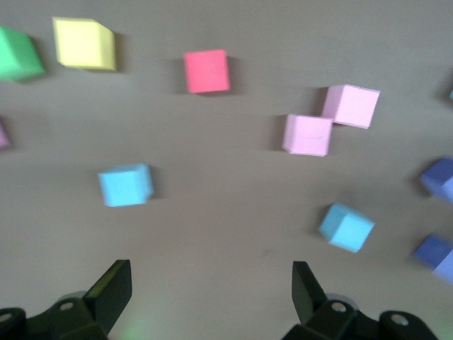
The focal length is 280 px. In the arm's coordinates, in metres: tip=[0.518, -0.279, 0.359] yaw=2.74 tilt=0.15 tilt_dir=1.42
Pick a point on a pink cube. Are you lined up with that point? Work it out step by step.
Pink cube: at (350, 105)
Spot straight below the gripper: (215, 160)
Offset right in the picture ≈ 0.221 m
Offset up in the picture ≈ 0.098 m
Picture right, in the arm's axes = (cos(yaw), sin(yaw)) = (cos(2.74), sin(2.74)) = (-0.920, 0.391)
Picture up, in the arm's axes = (-sin(yaw), cos(yaw)) = (-0.391, -0.920)
Move = offset right × picture right + offset up × picture up = 0.221 × (-0.920, 0.391) + 0.098 × (-0.391, -0.920) = (-0.242, -0.004) m
New position = tip + move = (0.518, -0.279) + (-0.242, -0.004) = (0.276, -0.283) m
Distance to move = √((-0.242)² + (-0.004)²) = 0.242 m
Lined up (within 0.02 m)? 0.242 ≥ 0.02, so no
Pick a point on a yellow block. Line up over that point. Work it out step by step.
Yellow block: at (83, 42)
Spot straight below the gripper: (215, 160)
Offset right in the picture ≈ -0.193 m
Offset up in the picture ≈ 0.197 m
Picture right, in the arm's axes = (cos(yaw), sin(yaw)) = (cos(2.74), sin(2.74)) = (-0.920, 0.391)
Picture up, in the arm's axes = (-sin(yaw), cos(yaw)) = (-0.391, -0.920)
Move = offset right × picture right + offset up × picture up = -0.193 × (-0.920, 0.391) + 0.197 × (-0.391, -0.920) = (0.101, -0.257) m
New position = tip + move = (0.518, -0.279) + (0.101, -0.257) = (0.619, -0.536) m
Distance to move = √(0.101² + (-0.257)²) = 0.276 m
Lined up before the move (within 0.02 m)? 0.276 ≥ 0.02, so no
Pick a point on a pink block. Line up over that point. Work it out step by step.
Pink block: at (207, 66)
Spot straight below the gripper: (215, 160)
Offset right in the picture ≈ -0.009 m
Offset up in the picture ≈ 0.160 m
Picture right, in the arm's axes = (cos(yaw), sin(yaw)) = (cos(2.74), sin(2.74)) = (-0.920, 0.391)
Picture up, in the arm's axes = (-sin(yaw), cos(yaw)) = (-0.391, -0.920)
Move = offset right × picture right + offset up × picture up = -0.009 × (-0.920, 0.391) + 0.160 × (-0.391, -0.920) = (-0.054, -0.151) m
New position = tip + move = (0.518, -0.279) + (-0.054, -0.151) = (0.464, -0.430) m
Distance to move = √((-0.054)² + (-0.151)²) = 0.160 m
Lined up before the move (within 0.02 m)? 0.160 ≥ 0.02, so no
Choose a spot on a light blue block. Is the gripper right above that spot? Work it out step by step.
Light blue block: at (345, 227)
Spot straight below the gripper: (215, 160)
Offset right in the picture ≈ 0.228 m
Offset up in the picture ≈ -0.112 m
Picture right, in the arm's axes = (cos(yaw), sin(yaw)) = (cos(2.74), sin(2.74)) = (-0.920, 0.391)
Picture up, in the arm's axes = (-sin(yaw), cos(yaw)) = (-0.391, -0.920)
Move = offset right × picture right + offset up × picture up = 0.228 × (-0.920, 0.391) + (-0.112) × (-0.391, -0.920) = (-0.166, 0.192) m
New position = tip + move = (0.518, -0.279) + (-0.166, 0.192) = (0.352, -0.087) m
Distance to move = √((-0.166)² + 0.192²) = 0.254 m
Lined up (within 0.02 m)? 0.254 ≥ 0.02, so no
